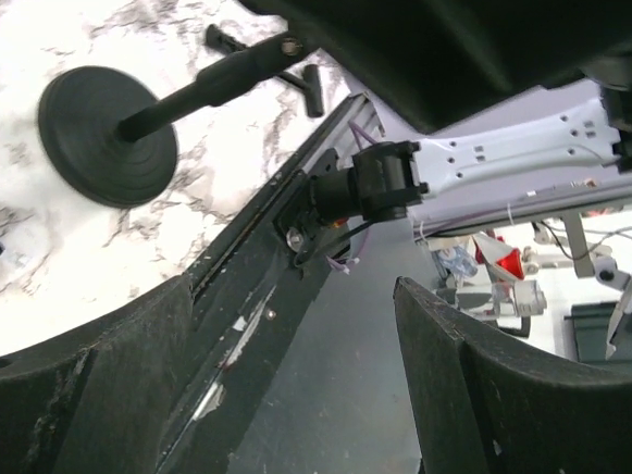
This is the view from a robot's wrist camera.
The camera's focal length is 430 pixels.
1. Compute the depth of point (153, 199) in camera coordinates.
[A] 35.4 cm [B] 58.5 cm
[A] 35.4 cm
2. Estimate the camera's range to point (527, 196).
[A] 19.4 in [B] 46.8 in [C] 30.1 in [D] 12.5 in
[C] 30.1 in
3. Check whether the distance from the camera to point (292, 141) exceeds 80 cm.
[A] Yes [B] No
[B] No
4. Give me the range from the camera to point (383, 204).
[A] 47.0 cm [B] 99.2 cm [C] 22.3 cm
[A] 47.0 cm
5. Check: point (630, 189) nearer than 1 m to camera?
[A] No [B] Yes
[B] Yes
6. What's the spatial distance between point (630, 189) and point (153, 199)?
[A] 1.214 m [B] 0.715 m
[B] 0.715 m
